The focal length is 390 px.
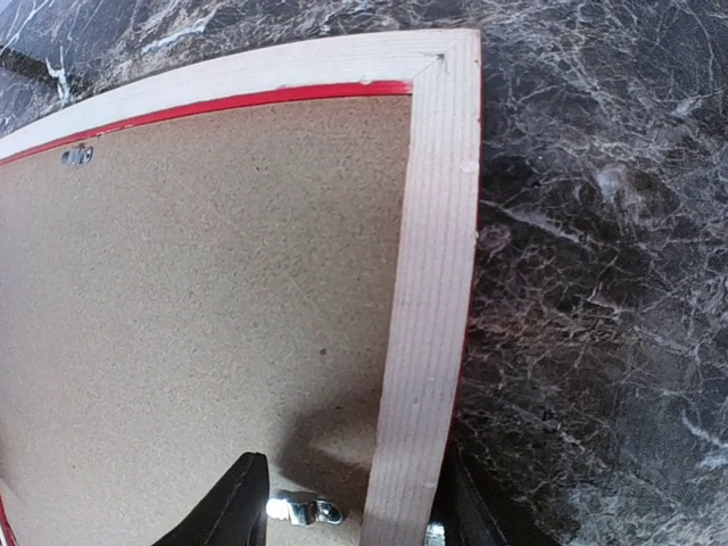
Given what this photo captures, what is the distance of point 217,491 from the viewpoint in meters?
0.071

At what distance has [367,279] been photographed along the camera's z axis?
0.101m

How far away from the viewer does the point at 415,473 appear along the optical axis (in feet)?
0.281

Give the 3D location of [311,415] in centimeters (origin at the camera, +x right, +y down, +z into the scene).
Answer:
(-1.2, 4.0, 10.4)

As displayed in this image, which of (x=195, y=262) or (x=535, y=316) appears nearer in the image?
(x=535, y=316)

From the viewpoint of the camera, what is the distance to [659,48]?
3.05 inches

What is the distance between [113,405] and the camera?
13.0 cm

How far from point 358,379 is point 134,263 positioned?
9.3cm

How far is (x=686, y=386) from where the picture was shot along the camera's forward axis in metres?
0.075

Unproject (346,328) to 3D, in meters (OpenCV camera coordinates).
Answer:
(-0.002, 0.014, 0.102)

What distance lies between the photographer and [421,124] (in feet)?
0.296

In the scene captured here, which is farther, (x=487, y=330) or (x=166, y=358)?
(x=166, y=358)

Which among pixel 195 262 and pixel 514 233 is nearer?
pixel 514 233

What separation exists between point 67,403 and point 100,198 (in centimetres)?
9.7

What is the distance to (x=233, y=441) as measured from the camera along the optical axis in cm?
11.1

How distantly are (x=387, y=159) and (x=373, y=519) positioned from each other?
0.095 meters

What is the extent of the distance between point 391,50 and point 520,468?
0.118m
